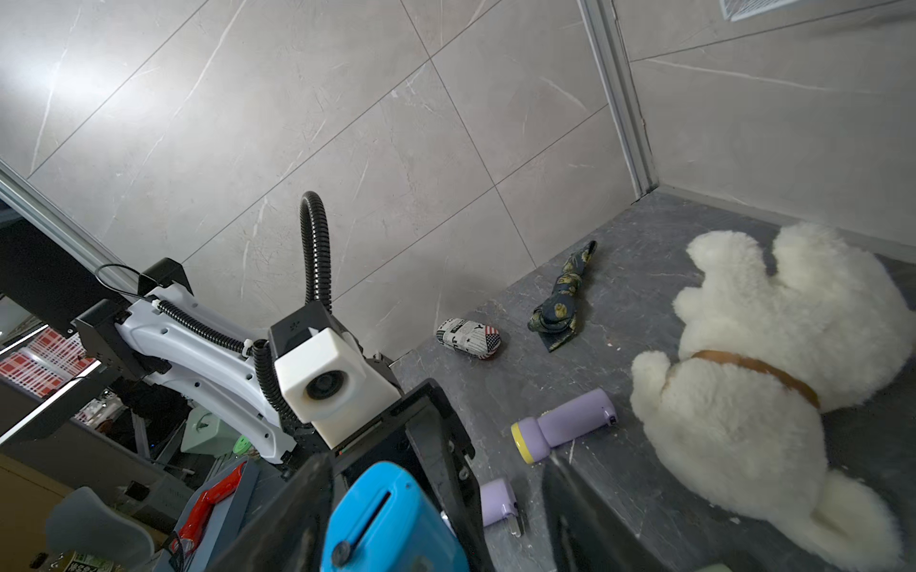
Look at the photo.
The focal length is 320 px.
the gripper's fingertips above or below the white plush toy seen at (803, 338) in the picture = below
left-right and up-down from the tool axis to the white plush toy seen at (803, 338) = 28.5 centimetres right, then 6.0 centimetres down
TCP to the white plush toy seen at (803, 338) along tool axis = 15.0 centimetres
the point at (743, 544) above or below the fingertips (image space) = below
